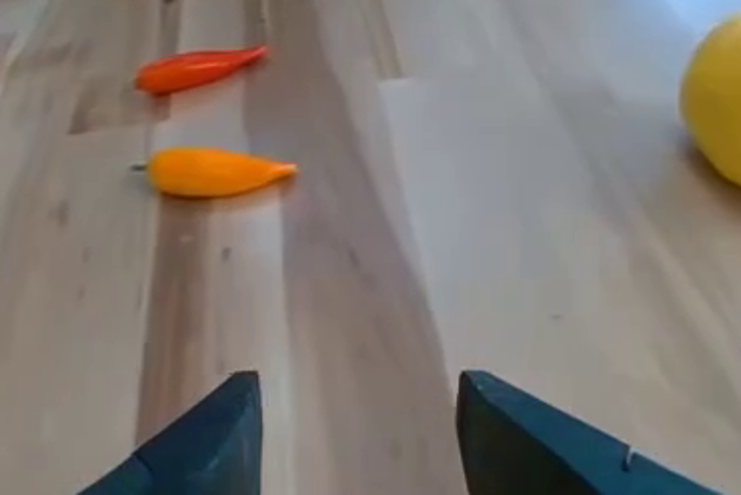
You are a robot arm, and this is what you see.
how far ahead of the gripper tips is the small orange-red pepper located at 181,73 along its axis
(in mm) Leave out the unit.
Answer: 196
What lateral offset do the fingertips have to make up to be aligned with the small orange-red pepper located at 181,73 in mm?
Answer: 66 to the left
what correction lines the end effector up with the small orange pepper located at 189,173? horizontal and vertical
(in mm)
Answer: 54 to the left, then 12 up
